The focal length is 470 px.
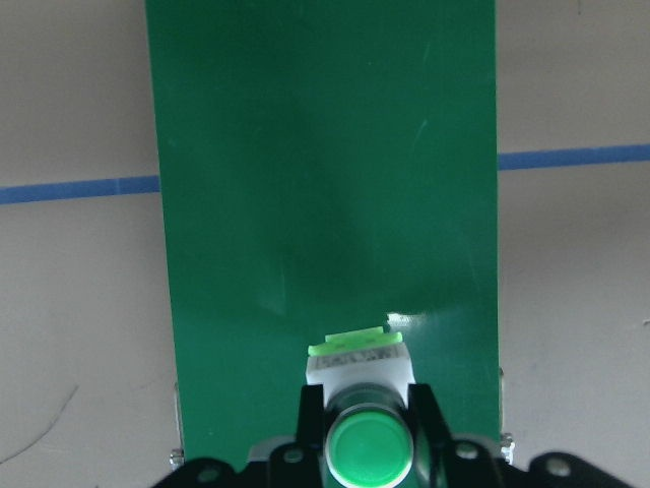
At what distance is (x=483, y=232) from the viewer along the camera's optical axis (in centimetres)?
20.5

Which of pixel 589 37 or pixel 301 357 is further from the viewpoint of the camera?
pixel 589 37

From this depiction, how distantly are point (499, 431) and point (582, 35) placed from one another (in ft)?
0.73

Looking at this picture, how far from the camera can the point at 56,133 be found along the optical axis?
0.28 m

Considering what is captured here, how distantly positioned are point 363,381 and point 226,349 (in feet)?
0.25

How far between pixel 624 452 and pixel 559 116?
0.708ft

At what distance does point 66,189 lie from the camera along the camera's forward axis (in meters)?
0.28

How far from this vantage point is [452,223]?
205 mm

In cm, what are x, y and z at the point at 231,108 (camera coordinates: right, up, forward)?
(-4.3, 5.7, 20.0)

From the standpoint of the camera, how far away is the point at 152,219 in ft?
0.92

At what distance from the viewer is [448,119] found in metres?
0.20

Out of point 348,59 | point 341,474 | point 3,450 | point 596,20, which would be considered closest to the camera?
point 341,474

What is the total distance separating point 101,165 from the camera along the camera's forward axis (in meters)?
0.28

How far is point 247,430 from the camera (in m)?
0.22

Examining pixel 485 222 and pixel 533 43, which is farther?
pixel 533 43

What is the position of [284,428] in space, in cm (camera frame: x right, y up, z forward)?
(-2.1, -8.7, 21.7)

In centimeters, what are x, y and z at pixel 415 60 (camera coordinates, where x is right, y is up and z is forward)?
(3.6, 7.6, 19.7)

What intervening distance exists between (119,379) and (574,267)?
0.29m

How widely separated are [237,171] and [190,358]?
0.285ft

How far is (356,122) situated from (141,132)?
0.14 m

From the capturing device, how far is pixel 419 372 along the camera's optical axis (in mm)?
212

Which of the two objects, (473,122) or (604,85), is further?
(604,85)

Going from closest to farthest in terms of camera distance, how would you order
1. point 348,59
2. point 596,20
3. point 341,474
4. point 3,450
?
1. point 341,474
2. point 348,59
3. point 596,20
4. point 3,450
